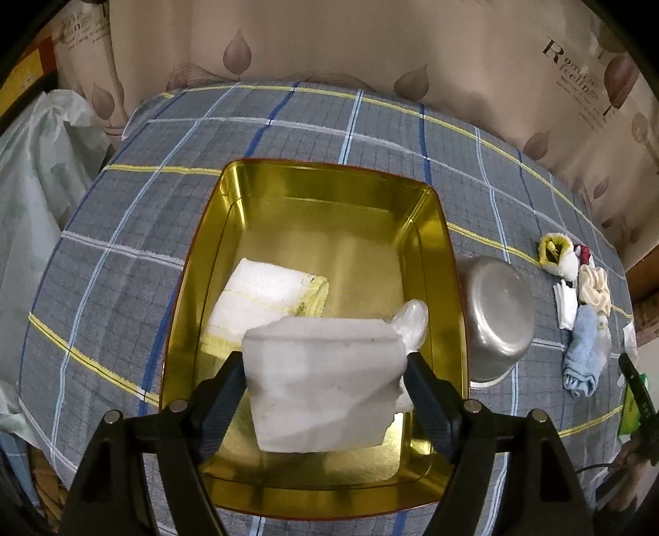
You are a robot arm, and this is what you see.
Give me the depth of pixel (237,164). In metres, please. About 0.176 m.
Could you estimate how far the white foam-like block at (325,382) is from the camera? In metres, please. About 0.100 m.
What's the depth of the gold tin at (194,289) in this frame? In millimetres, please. About 147 mm.
